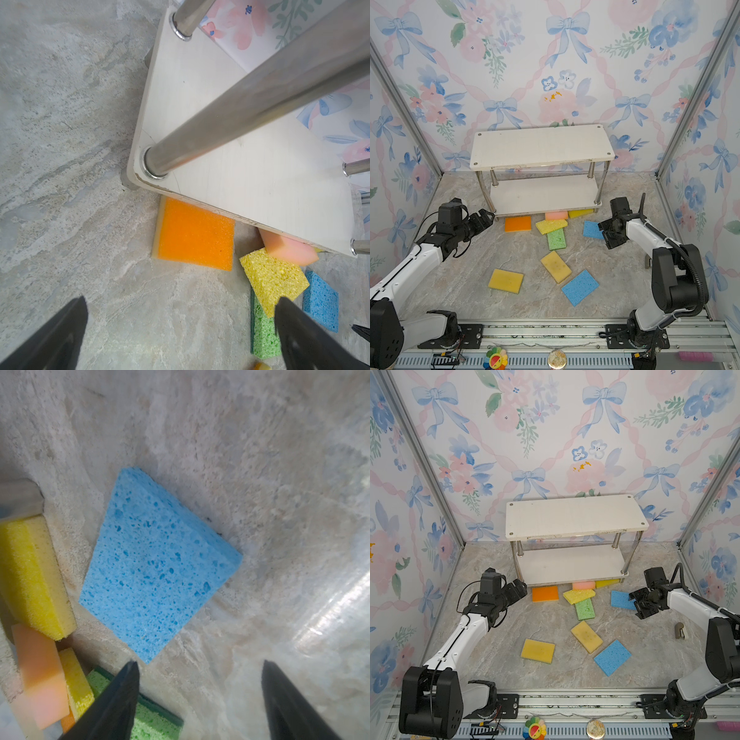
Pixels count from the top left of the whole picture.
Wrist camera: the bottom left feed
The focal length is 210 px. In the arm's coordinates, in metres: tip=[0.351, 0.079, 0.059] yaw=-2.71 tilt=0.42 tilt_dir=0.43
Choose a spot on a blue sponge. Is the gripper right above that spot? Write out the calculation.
Blue sponge: pixel (156, 565)
Going straight down, the gripper lands at: (228, 607)
Error right in the image ≈ -0.042 m
Error up in the image ≈ 0.027 m
Image right, in the arm's axes = (cos(yaw), sin(yaw)) = (cos(-2.71), sin(-2.71)) = (-0.908, -0.418)
Image up, in the arm's axes = (-sin(yaw), cos(yaw)) = (0.418, -0.908)
Move = error right * image right + error up * image up = -0.042 * (-0.908, -0.418) + 0.027 * (0.418, -0.908) = (0.049, -0.007) m
New position = tip + move = (0.351, 0.079) + (0.049, -0.007) = (0.400, 0.072) m
Distance to move = sqrt(0.049^2 + (-0.007)^2) = 0.049 m
Lined up (within 0.02 m)? 0.049 >= 0.02, so no
